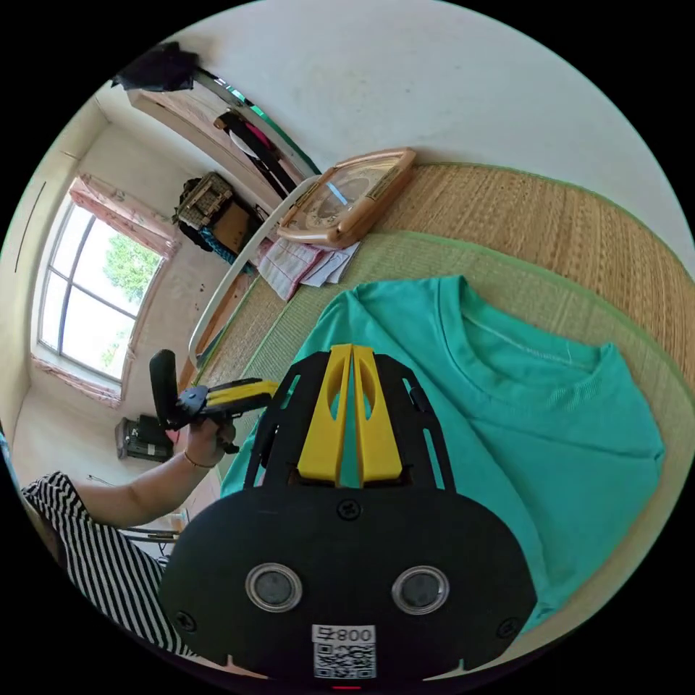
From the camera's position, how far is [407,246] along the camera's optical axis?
0.36 metres

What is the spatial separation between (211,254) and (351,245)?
2622 mm

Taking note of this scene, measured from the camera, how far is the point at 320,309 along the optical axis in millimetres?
433

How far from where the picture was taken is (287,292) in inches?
20.44

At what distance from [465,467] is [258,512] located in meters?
0.25

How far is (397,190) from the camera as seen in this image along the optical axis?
0.41 m

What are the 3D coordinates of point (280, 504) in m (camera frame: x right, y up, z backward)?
(-0.019, -0.042, -0.044)

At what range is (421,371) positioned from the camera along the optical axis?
26.8 centimetres

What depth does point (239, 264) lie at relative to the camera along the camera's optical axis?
2.223 feet

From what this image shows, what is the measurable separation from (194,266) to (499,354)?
3063 mm

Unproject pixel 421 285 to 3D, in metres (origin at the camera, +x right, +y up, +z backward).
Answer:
(0.115, 0.104, -0.300)

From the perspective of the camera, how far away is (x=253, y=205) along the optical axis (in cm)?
159.3

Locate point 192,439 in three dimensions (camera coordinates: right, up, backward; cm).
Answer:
(-22.8, -12.8, -22.2)

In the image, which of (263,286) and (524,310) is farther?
(263,286)

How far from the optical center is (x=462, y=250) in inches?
11.50

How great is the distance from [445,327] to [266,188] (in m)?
1.93

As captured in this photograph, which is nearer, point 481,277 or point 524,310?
point 524,310

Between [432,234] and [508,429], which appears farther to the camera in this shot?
[432,234]

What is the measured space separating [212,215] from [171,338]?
6.318 ft

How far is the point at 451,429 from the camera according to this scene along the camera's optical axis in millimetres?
222

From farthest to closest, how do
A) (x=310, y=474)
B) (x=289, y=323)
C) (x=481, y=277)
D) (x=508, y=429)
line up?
1. (x=289, y=323)
2. (x=481, y=277)
3. (x=508, y=429)
4. (x=310, y=474)

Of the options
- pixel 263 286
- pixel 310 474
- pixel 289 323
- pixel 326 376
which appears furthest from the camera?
pixel 263 286
